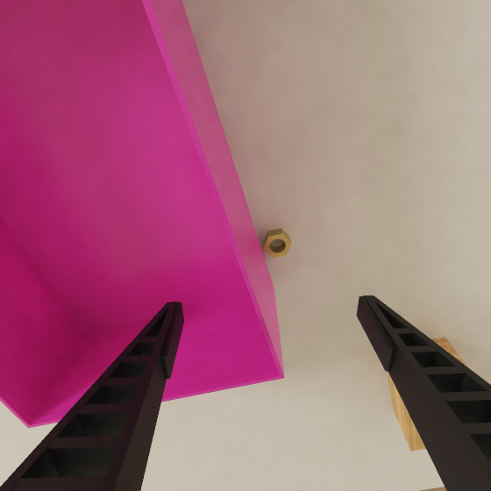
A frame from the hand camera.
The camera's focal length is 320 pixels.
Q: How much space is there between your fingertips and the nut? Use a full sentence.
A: From the end effector fingertips to the nut it is 3.2 in.
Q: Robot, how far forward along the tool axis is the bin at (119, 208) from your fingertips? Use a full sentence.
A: The bin lies ahead of the gripper tips, along the gripper axis, by 3.2 in.
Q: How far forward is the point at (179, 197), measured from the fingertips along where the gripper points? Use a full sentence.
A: In the gripper's forward direction, the gap from the tips to the point at (179, 197) measures 3.2 in.
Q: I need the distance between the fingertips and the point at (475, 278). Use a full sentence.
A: The separation between the fingertips and the point at (475, 278) measures 7.0 in.
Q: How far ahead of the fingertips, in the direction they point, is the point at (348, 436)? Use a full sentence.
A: The point at (348, 436) lies ahead of the gripper tips, along the gripper axis, by 3.7 in.
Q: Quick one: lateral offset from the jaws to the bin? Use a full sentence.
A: Centering the tool tip on the bin calls for a sideways translation of 3.5 in left.
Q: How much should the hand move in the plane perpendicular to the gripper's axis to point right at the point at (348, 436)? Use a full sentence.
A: Getting the TCP in line with the point at (348, 436) takes 3.7 in right and 8.8 in down.
